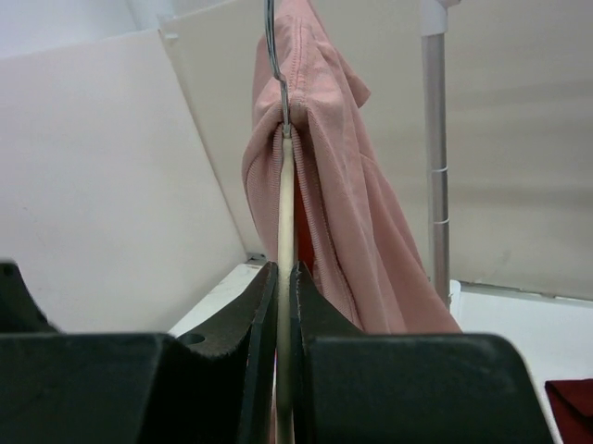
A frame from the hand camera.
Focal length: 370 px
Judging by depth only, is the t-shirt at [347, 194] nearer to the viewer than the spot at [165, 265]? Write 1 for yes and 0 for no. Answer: 1
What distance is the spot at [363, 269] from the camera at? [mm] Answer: 181 mm
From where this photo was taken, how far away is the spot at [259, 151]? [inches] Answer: 6.6 in
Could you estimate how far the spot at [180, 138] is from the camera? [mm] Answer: 807 mm
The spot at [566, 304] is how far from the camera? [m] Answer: 0.593 m
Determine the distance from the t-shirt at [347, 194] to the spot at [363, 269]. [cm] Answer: 3.8 cm
